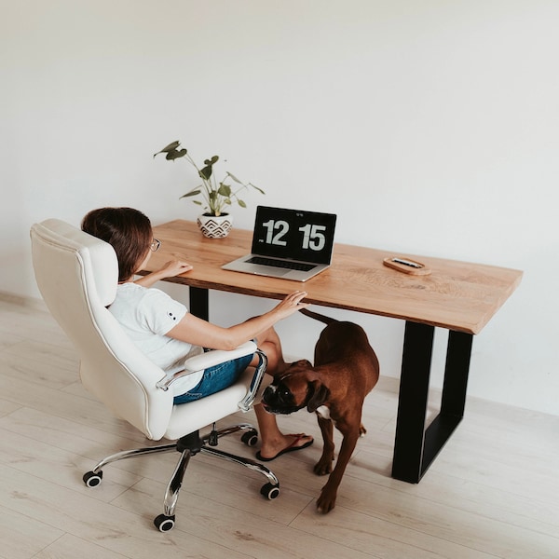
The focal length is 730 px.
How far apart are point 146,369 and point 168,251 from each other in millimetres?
955

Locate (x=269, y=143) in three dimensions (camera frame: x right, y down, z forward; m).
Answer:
(-0.04, -0.61, 3.27)

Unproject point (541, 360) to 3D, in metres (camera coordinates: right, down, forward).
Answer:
(1.05, 0.32, 2.92)

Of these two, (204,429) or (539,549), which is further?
(204,429)

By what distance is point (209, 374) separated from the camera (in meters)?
2.25

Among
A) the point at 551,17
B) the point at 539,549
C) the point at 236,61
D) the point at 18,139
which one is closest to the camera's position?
the point at 539,549

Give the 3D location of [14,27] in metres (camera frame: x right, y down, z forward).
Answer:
(-1.37, -1.30, 3.76)

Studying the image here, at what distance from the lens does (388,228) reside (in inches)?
122

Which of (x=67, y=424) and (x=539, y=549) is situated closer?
(x=539, y=549)

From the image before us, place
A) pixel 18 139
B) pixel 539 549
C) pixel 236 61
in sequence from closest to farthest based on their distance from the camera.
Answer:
pixel 539 549, pixel 236 61, pixel 18 139

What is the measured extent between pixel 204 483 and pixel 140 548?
0.39 meters

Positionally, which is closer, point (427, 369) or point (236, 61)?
point (427, 369)

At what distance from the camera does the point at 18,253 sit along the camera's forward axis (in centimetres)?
417

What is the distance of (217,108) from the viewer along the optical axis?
11.0 ft

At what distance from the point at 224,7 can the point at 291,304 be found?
5.19ft

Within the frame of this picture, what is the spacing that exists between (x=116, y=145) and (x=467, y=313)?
2130mm

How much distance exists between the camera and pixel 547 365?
292cm

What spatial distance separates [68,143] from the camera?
3.80 meters

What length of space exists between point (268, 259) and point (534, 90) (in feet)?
3.81

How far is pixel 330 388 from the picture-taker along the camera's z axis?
224cm

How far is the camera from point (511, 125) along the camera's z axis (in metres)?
2.76

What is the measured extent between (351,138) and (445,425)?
1241mm

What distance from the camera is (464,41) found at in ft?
9.04
